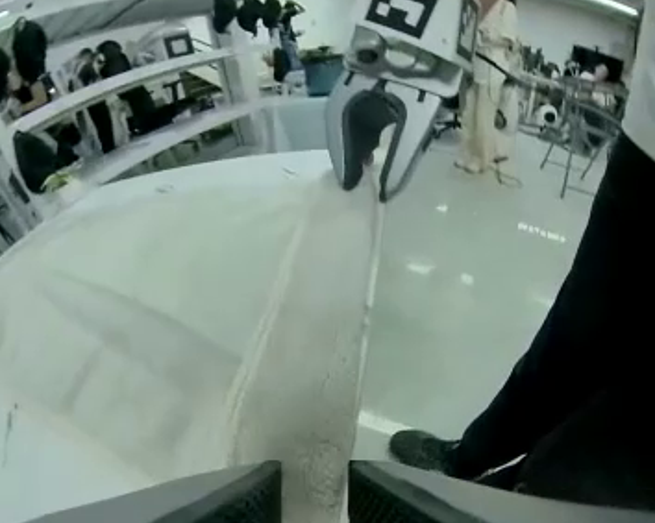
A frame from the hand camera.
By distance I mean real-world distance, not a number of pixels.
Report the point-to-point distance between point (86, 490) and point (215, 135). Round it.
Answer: ~286 cm
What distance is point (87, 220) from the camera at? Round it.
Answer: ~38 cm
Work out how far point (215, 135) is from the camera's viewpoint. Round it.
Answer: ~247 cm
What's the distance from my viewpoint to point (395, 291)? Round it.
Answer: ~121 cm
